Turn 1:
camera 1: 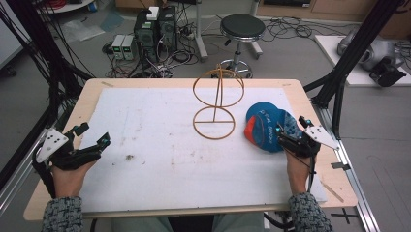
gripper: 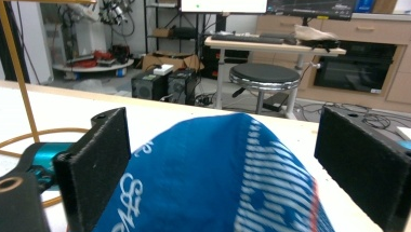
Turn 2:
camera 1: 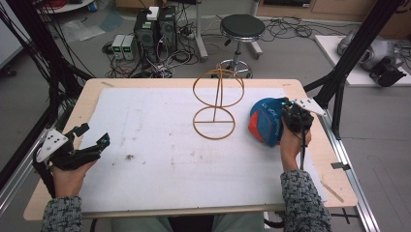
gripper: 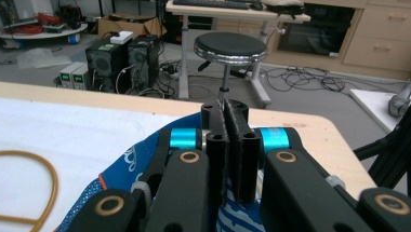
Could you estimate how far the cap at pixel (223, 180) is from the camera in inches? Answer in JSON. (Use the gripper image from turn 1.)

{"estimate_in": 5.4}

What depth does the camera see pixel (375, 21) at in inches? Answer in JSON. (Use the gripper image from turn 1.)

{"estimate_in": 79.9}

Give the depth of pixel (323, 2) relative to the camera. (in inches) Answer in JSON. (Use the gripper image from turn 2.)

{"estimate_in": 82.4}

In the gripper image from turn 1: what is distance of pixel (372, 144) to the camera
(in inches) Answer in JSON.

{"estimate_in": 2.9}

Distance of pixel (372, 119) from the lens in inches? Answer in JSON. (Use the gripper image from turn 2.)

{"estimate_in": 65.7}

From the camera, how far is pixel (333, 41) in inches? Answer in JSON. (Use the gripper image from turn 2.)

{"estimate_in": 90.0}

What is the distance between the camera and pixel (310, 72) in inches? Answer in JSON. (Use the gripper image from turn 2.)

{"estimate_in": 91.8}

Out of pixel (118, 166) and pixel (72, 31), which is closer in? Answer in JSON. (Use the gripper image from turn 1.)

{"estimate": "pixel (118, 166)"}

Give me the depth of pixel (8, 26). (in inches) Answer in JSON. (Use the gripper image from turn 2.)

{"estimate_in": 85.7}

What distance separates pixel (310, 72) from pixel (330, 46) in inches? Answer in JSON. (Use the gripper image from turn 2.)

{"estimate_in": 12.6}

